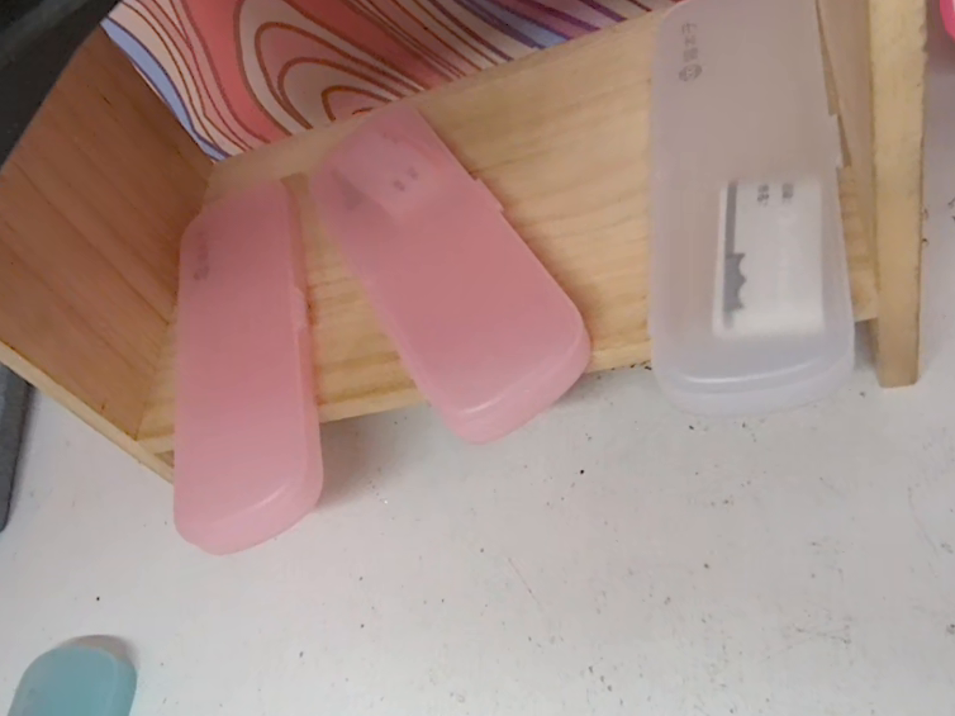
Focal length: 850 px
In this picture, how far from the camera is the pink case at pixel (474, 312)?
=> 39.0 centimetres
Wider than 5 centimetres? I mean the pink case at pixel (474, 312). True or false?
=> True
